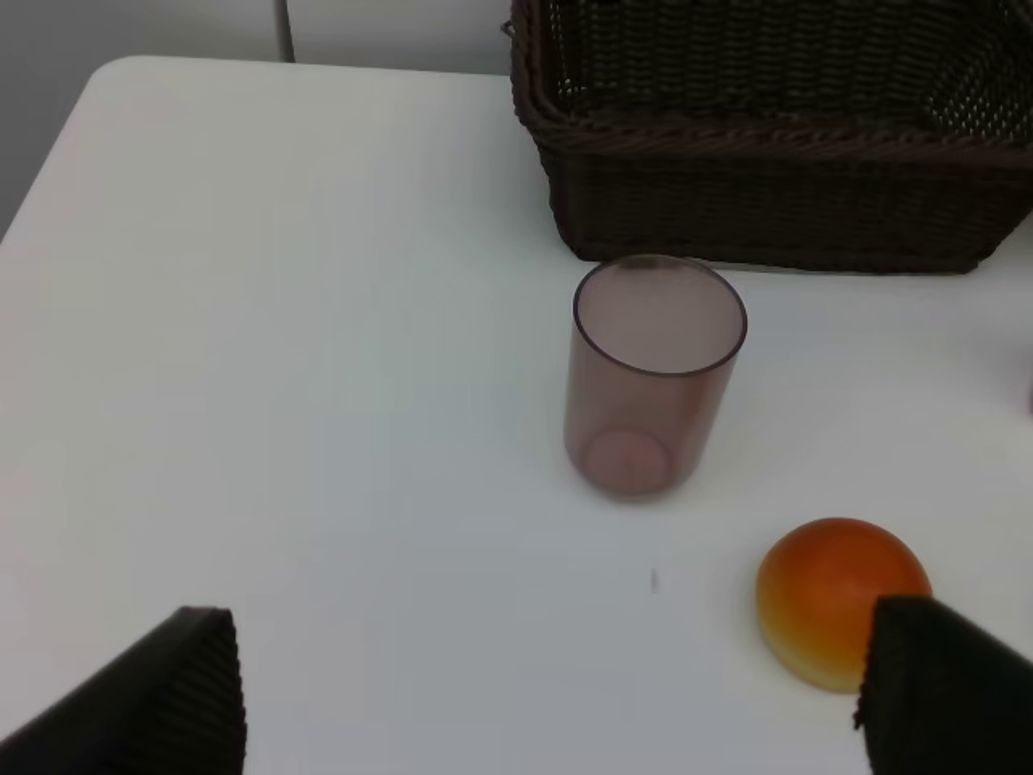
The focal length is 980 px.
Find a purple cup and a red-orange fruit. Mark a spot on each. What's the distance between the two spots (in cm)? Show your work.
Purple cup: pixel (649, 377), depth: about 37.9 cm
Red-orange fruit: pixel (840, 599), depth: about 38.2 cm
Difference across the image: about 11.3 cm
Depth difference = 38.2 - 37.9 = 0.3 cm
Straight-line distance = sqrt(difference across the image^2 + depth difference^2) = sqrt(11.3^2 + 0.3^2) = 11.3 cm
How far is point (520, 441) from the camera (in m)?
0.478
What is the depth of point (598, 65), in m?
0.634
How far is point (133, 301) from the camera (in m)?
0.528
